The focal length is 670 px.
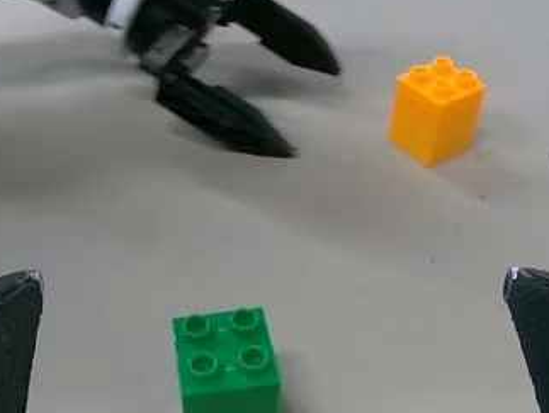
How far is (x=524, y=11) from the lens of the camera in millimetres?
481

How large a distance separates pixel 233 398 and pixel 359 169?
0.166 metres

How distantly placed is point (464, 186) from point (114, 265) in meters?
0.170

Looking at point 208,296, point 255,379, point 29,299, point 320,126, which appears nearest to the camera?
point 29,299

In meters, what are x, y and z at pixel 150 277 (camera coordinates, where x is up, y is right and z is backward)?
(-0.030, -0.053, -0.281)

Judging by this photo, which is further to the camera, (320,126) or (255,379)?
(320,126)

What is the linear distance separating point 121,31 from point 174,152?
0.066m

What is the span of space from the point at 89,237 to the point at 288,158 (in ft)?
0.354

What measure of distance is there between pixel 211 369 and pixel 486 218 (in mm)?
168

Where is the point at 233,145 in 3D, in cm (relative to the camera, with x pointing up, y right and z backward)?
(3.2, -2.2, -35.2)

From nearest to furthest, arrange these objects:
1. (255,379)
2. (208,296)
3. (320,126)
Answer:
(255,379)
(208,296)
(320,126)

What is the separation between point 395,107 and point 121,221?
5.88 inches

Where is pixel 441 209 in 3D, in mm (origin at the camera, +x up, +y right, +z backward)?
(-2, 76, -318)

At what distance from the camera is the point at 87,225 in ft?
1.002

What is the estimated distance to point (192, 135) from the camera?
359 mm

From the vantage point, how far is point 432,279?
286 millimetres

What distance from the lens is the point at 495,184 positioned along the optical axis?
0.333 m

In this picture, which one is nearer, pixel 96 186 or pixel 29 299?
pixel 29 299

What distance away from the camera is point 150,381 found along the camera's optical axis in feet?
0.795

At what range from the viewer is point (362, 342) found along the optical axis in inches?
10.19

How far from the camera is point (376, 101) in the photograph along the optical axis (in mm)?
385

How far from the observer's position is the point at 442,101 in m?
0.322
